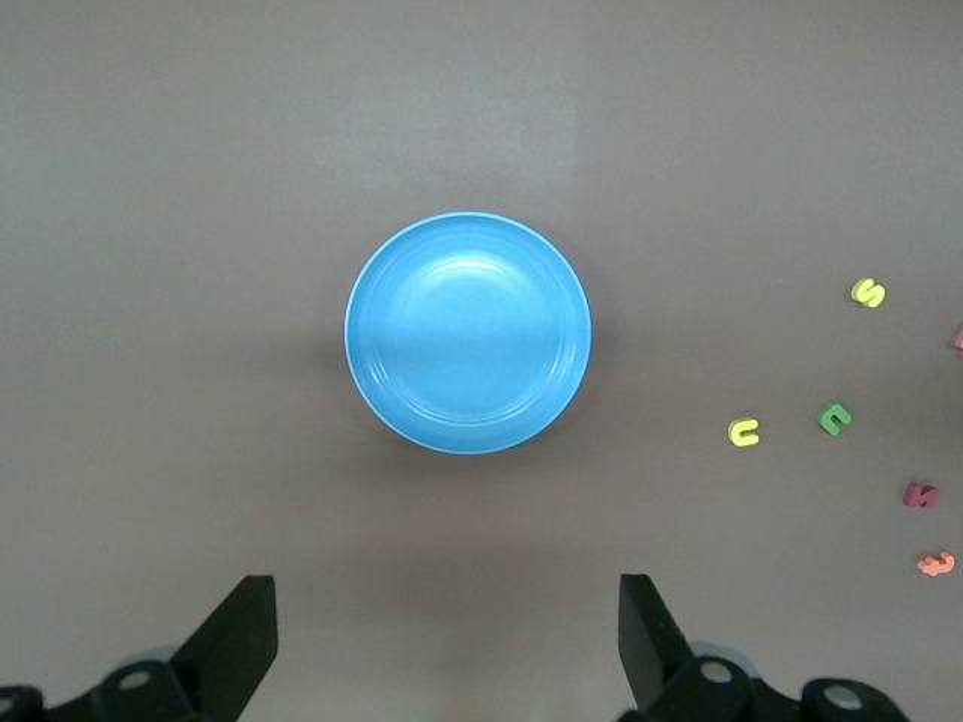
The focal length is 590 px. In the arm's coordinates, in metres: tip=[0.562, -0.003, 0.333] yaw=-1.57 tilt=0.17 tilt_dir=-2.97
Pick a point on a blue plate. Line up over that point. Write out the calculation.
Blue plate: pixel (470, 327)
Spot straight below the gripper: (461, 341)
Offset right in the picture ≈ 0.008 m
Offset up in the picture ≈ 0.011 m
Picture right, in the arm's axes = (cos(yaw), sin(yaw)) = (cos(-1.57), sin(-1.57)) = (0.001, -1.000)
Picture up, in the arm's axes = (-sin(yaw), cos(yaw)) = (1.000, 0.001)
Move = offset right · picture right + offset up · picture up = 0.008 · (0.001, -1.000) + 0.011 · (1.000, 0.001) = (0.011, -0.008) m
Target = tip + move = (0.562, -0.003) + (0.011, -0.008) = (0.573, -0.011) m
Distance to move = √(0.011² + (-0.008)²) = 0.014 m
Lined up already (within 0.02 m)? 0.014 < 0.02, so yes
